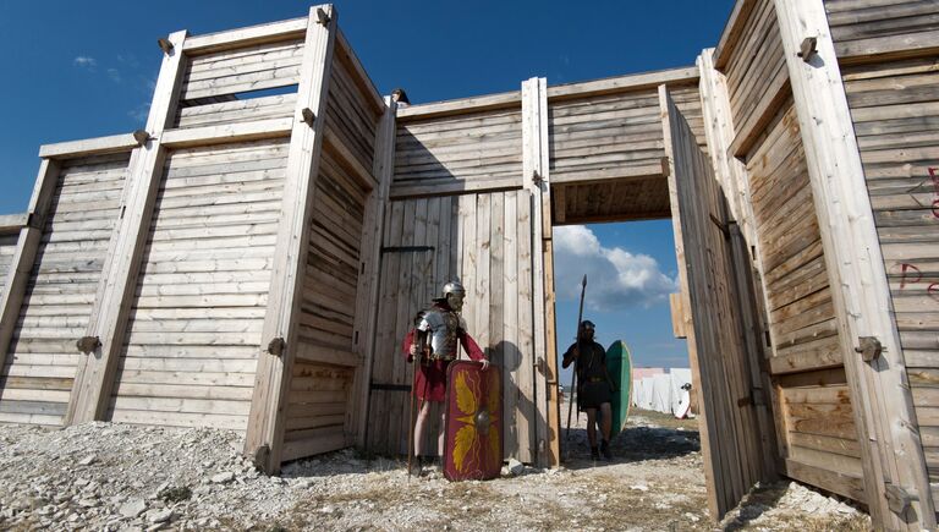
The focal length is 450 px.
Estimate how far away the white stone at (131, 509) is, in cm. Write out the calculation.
Edges: (118, 509), (147, 506)
True size ≈ 18.8 cm
Size in pixels = sqrt((147 - 118)^2 + (509 - 506)^2) = 29 px
Depth = focal length * true size / size in pixels = 450 * 18.8 / 29 = 291.7 cm
